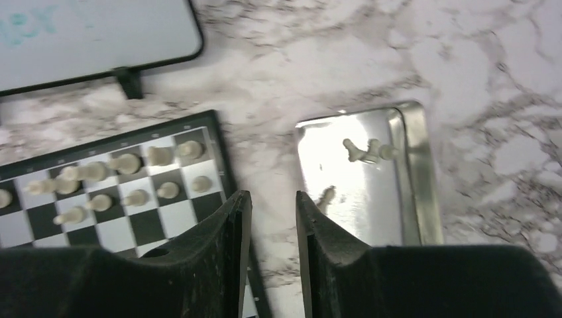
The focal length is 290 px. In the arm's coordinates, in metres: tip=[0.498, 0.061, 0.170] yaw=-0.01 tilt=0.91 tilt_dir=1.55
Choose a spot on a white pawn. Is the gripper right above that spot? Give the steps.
White pawn: pixel (168, 191)
Going straight down, the gripper lands at: (276, 184)
Offset right in the picture ≈ -0.102 m
Offset up in the picture ≈ -0.006 m
Picture right, in the arm's axes = (cos(yaw), sin(yaw)) = (cos(-0.01), sin(-0.01)) = (1.000, -0.010)
Picture up, in the arm's axes = (-sin(yaw), cos(yaw)) = (0.010, 1.000)
Move = offset right × picture right + offset up × picture up = -0.102 × (1.000, -0.010) + (-0.006) × (0.010, 1.000) = (-0.102, -0.005) m
Goal = tip + move = (0.498, 0.061) + (-0.102, -0.005) = (0.396, 0.056) m
Distance to move = √((-0.102)² + (-0.005)²) = 0.102 m
Lined up (within 0.02 m)? 0.102 ≥ 0.02, so no
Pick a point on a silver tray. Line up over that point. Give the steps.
Silver tray: pixel (383, 205)
Going straight down, the gripper lands at: (276, 184)
Offset right in the picture ≈ 0.110 m
Offset up in the picture ≈ -0.023 m
Picture right, in the arm's axes = (cos(yaw), sin(yaw)) = (cos(-0.01), sin(-0.01)) = (1.000, -0.010)
Picture up, in the arm's axes = (-sin(yaw), cos(yaw)) = (0.010, 1.000)
Move = offset right × picture right + offset up × picture up = 0.110 × (1.000, -0.010) + (-0.023) × (0.010, 1.000) = (0.110, -0.024) m
Goal = tip + move = (0.498, 0.061) + (0.110, -0.024) = (0.608, 0.037) m
Distance to move = √(0.110² + (-0.024)²) = 0.113 m
Lined up before moving (within 0.02 m)? 0.113 ≥ 0.02, so no
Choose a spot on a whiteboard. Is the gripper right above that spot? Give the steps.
Whiteboard: pixel (69, 39)
Going straight down, the gripper lands at: (276, 184)
Offset right in the picture ≈ -0.170 m
Offset up in the picture ≈ 0.123 m
Picture right, in the arm's axes = (cos(yaw), sin(yaw)) = (cos(-0.01), sin(-0.01)) = (1.000, -0.010)
Picture up, in the arm's axes = (-sin(yaw), cos(yaw)) = (0.010, 1.000)
Move = offset right × picture right + offset up × picture up = -0.170 × (1.000, -0.010) + 0.123 × (0.010, 1.000) = (-0.169, 0.125) m
Goal = tip + move = (0.498, 0.061) + (-0.169, 0.125) = (0.329, 0.186) m
Distance to move = √((-0.169)² + 0.125²) = 0.210 m
Lined up (within 0.02 m)? 0.210 ≥ 0.02, so no
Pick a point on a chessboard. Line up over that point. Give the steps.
Chessboard: pixel (53, 185)
Going straight down, the gripper lands at: (276, 184)
Offset right in the picture ≈ -0.214 m
Offset up in the picture ≈ 0.001 m
Picture right, in the arm's axes = (cos(yaw), sin(yaw)) = (cos(-0.01), sin(-0.01)) = (1.000, -0.010)
Picture up, in the arm's axes = (-sin(yaw), cos(yaw)) = (0.010, 1.000)
Move = offset right × picture right + offset up × picture up = -0.214 × (1.000, -0.010) + 0.001 × (0.010, 1.000) = (-0.214, 0.003) m
Goal = tip + move = (0.498, 0.061) + (-0.214, 0.003) = (0.284, 0.064) m
Distance to move = √((-0.214)² + 0.003²) = 0.214 m
Lined up before moving (within 0.02 m)? 0.214 ≥ 0.02, so no
